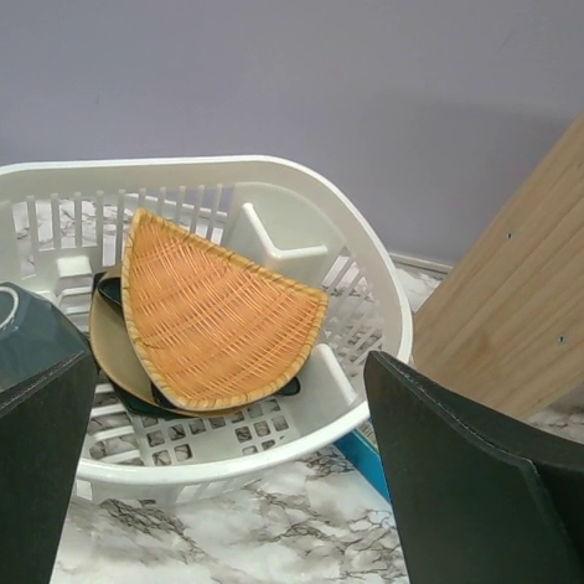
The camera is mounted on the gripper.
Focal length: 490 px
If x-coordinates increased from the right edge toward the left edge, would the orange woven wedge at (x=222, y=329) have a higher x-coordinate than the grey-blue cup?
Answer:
no
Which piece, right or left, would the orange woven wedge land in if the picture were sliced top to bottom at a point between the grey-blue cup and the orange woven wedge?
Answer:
right
